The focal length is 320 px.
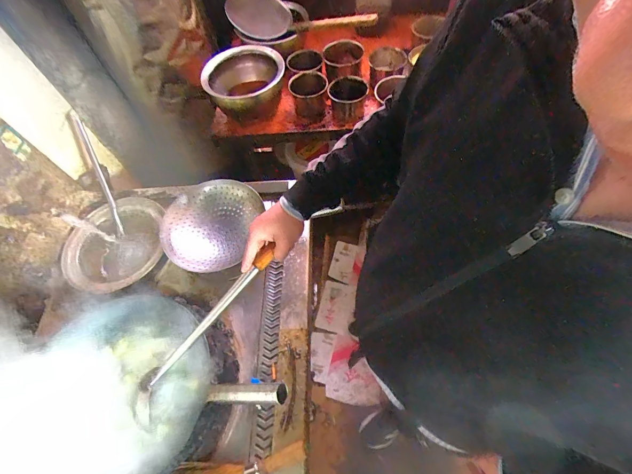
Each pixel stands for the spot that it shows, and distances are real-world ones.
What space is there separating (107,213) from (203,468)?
0.725m

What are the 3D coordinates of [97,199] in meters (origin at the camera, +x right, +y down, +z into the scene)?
(-0.697, -0.120, 1.018)

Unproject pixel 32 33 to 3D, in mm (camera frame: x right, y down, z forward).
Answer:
(-789, -566, 888)

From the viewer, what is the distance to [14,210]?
77.4 centimetres

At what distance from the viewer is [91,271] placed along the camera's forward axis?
90.3cm

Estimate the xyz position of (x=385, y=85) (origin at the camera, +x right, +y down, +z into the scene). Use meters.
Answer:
(0.250, -0.545, 1.143)

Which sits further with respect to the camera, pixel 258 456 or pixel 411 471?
pixel 411 471

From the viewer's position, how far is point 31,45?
911 mm

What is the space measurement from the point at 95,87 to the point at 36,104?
0.224 m

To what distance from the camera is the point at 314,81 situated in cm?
122.0

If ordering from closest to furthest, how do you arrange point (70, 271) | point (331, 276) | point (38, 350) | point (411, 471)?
point (38, 350) < point (70, 271) < point (411, 471) < point (331, 276)

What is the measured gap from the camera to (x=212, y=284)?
0.867m

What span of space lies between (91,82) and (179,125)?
0.344m

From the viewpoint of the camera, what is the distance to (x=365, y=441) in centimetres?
128.7

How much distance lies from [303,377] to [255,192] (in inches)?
20.87

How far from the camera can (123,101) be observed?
1.221 meters

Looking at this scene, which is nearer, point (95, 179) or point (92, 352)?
point (92, 352)

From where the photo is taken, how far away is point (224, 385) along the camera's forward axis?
0.587 m

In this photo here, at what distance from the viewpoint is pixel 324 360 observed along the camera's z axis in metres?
1.433

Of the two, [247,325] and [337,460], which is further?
[337,460]

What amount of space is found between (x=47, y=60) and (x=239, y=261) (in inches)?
34.82

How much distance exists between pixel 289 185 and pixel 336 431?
101.0 cm

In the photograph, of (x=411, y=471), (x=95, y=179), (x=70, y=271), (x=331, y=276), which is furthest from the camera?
(x=331, y=276)
